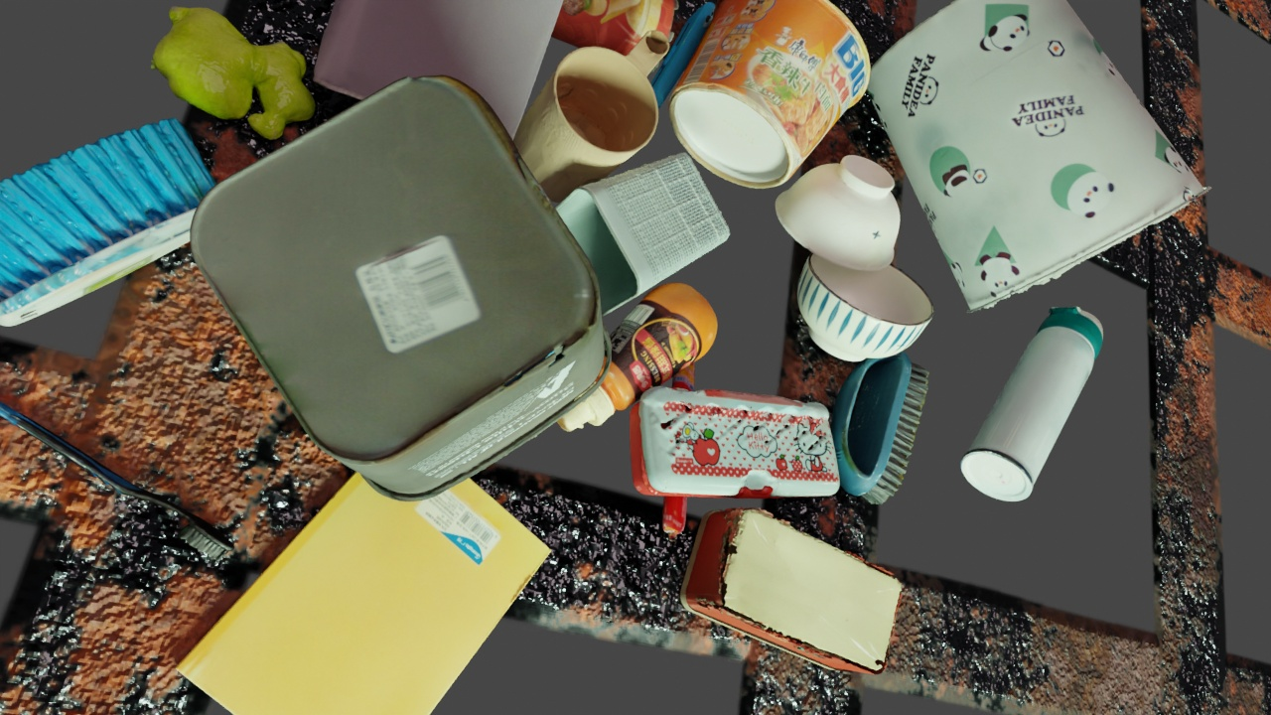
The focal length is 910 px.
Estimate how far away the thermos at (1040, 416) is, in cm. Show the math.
Edge pixels: (1080, 308), (987, 496)
Physical size across the view: about 20.8 cm
Size in the image = sqrt((1080 - 987)^2 + (496 - 308)^2) = 210 px
Depth = focal length * physical size / size in the image = 910 * 20.8 / 210 = 90.1 cm
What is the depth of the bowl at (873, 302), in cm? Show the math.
Edge pixels: (798, 309), (933, 309)
Physical size across the view: about 11.8 cm
Size in the image = 933 - 798 = 135 px
Depth = focal length * physical size / size in the image = 910 * 11.8 / 135 = 79.5 cm
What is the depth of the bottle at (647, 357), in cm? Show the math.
Edge pixels: (686, 283), (597, 426)
Physical size across the view: about 13.0 cm
Size in the image = sqrt((686 - 597)^2 + (426 - 283)^2) = 168 px
Depth = focal length * physical size / size in the image = 910 * 13.0 / 168 = 70.4 cm
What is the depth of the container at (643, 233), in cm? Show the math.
Edge pixels: (583, 252), (708, 189)
Physical size across the view: about 11.0 cm
Size in the image = sqrt((708 - 583)^2 + (252 - 189)^2) = 140 px
Depth = focal length * physical size / size in the image = 910 * 11.0 / 140 = 71.5 cm
